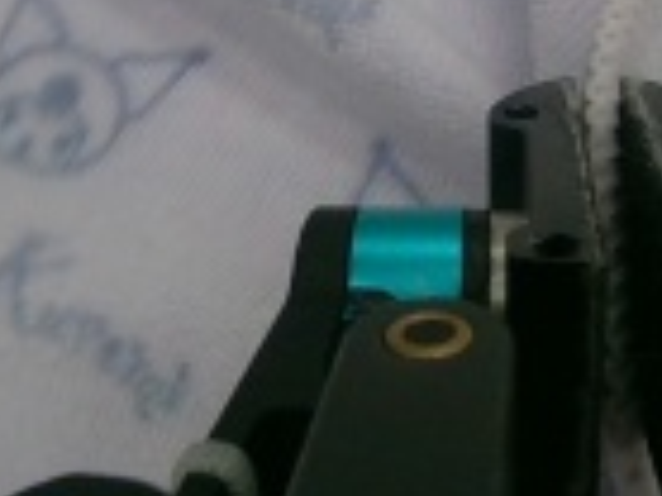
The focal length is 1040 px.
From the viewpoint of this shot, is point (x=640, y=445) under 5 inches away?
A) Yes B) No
A) Yes
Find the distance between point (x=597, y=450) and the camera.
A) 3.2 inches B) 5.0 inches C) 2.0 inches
A) 3.2 inches
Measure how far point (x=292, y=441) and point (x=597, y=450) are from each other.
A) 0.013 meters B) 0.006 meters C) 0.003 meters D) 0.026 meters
D) 0.026 meters
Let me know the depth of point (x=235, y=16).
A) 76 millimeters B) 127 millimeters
B) 127 millimeters
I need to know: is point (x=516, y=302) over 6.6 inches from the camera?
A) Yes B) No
B) No
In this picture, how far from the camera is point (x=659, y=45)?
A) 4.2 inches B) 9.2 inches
A) 4.2 inches
